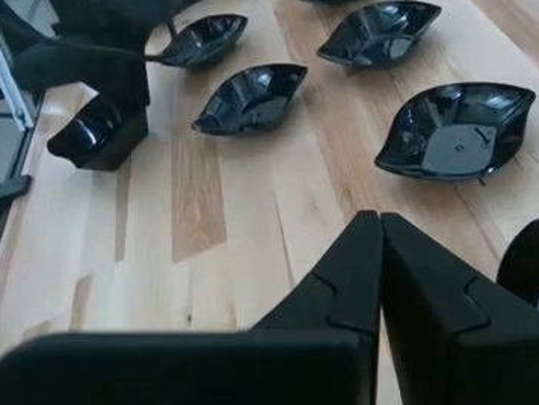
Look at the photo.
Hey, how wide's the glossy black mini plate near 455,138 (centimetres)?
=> The glossy black mini plate near 455,138: about 8.4 centimetres.
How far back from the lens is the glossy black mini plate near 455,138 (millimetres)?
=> Close to 319 millimetres.
